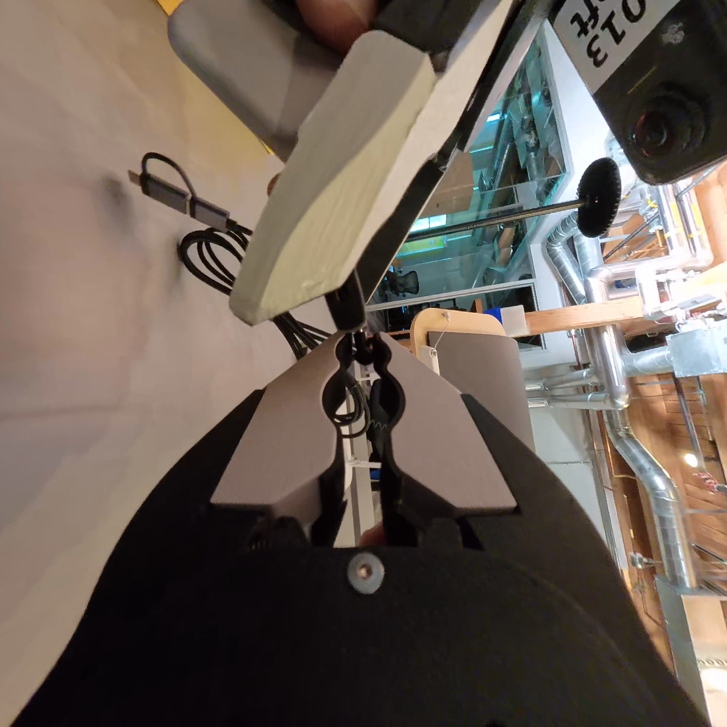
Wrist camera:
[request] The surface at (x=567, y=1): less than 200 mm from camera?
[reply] Yes.
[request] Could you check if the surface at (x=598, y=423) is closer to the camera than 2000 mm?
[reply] No.
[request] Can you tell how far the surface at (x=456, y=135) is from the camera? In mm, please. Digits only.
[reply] 121
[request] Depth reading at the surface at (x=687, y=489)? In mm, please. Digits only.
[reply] 3341
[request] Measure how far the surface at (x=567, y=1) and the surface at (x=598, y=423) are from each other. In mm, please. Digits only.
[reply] 4936
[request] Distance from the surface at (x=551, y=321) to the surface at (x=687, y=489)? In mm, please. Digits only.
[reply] 2652
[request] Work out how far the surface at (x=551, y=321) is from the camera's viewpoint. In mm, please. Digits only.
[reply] 2705
